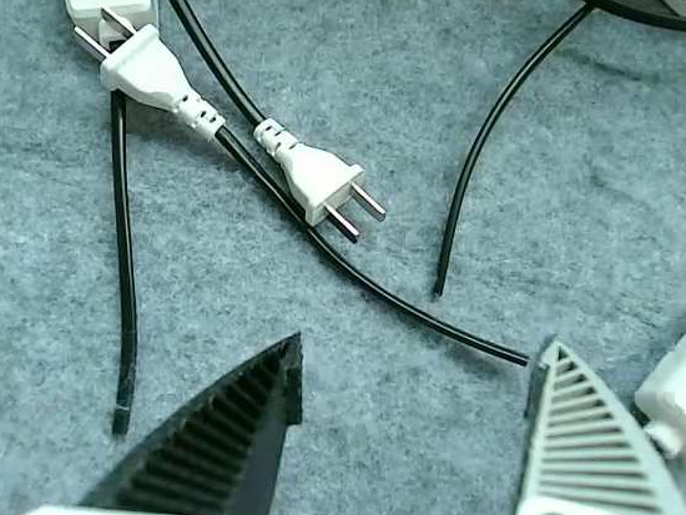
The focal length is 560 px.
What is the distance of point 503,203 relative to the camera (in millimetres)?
203

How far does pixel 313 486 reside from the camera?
6.75 inches

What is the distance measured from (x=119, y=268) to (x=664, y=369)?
0.584 feet

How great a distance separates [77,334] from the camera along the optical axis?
0.578 feet

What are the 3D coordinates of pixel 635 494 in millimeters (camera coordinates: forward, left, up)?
(82, -43, -35)

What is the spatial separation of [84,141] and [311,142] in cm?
7.7

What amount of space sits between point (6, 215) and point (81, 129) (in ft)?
0.124

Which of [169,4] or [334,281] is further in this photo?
[169,4]

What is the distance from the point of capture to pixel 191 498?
82mm

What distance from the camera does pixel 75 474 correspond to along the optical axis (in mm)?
165

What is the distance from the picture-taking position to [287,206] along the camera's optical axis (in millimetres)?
191

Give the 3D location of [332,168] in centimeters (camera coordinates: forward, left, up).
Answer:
(18.7, 0.4, 2.9)

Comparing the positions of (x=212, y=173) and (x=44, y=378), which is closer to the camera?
(x=44, y=378)

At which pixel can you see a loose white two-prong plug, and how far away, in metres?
[316,178], 0.185 metres

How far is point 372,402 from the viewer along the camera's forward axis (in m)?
0.180

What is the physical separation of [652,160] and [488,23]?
81mm

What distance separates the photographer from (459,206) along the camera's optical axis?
195mm
